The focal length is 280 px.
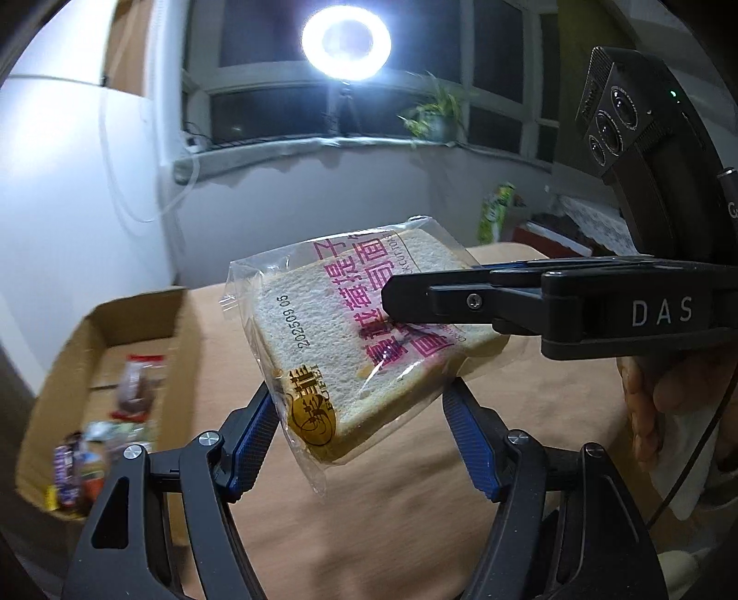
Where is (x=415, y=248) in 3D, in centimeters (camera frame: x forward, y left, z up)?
(11.4, -2.2, 2.4)

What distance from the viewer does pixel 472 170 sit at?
901 mm

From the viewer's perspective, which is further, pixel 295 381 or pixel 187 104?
pixel 187 104

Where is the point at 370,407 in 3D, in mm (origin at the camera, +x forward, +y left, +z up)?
(82, -2, -30)

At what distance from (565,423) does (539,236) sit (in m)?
0.839

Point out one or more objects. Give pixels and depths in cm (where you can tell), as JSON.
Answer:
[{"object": "ring light", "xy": [346, 39]}, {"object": "open cardboard box", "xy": [106, 350]}, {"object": "tan table", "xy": [415, 530], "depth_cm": 13.9}, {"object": "green bag", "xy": [496, 207], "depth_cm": 95.3}]

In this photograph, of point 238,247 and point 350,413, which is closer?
point 350,413

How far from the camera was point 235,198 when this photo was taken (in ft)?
2.262

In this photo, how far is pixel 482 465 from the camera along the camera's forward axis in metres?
0.068

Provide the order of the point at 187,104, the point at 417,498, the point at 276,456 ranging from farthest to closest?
the point at 187,104 → the point at 276,456 → the point at 417,498

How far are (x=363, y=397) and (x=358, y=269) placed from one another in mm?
48

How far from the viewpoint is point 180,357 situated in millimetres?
204

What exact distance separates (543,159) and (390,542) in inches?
98.69

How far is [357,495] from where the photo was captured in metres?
0.162

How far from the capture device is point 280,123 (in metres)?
1.233

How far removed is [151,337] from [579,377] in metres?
0.510

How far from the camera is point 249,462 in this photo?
0.241ft

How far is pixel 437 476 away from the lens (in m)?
0.173
